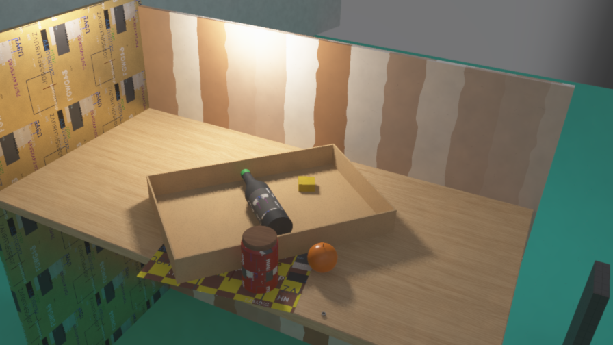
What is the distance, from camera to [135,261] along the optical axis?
93.05 inches

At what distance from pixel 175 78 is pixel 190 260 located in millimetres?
942

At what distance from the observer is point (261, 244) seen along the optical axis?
126.4 centimetres

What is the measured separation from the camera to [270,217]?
1474 millimetres

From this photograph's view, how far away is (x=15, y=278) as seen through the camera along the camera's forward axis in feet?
5.903

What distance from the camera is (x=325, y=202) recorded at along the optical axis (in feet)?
5.479

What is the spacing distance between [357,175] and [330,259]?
1.314ft

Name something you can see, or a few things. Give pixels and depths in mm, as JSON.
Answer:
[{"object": "jar", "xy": [259, 259], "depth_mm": 1272}, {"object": "block", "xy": [306, 184], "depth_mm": 1702}, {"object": "bottle", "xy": [265, 205], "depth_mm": 1517}]

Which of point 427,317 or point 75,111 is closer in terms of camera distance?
point 427,317

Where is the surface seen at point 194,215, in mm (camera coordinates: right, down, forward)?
(-315, 123, 1586)

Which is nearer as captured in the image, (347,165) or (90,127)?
(347,165)

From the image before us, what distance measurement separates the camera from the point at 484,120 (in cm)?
162.7

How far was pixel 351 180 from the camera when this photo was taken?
1.749 metres

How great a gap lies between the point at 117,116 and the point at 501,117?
1.317 metres

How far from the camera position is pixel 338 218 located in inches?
63.04

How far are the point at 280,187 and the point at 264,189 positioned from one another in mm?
156

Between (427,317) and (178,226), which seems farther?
(178,226)

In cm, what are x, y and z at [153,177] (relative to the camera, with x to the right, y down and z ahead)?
(-44.4, 1.5, 163.2)
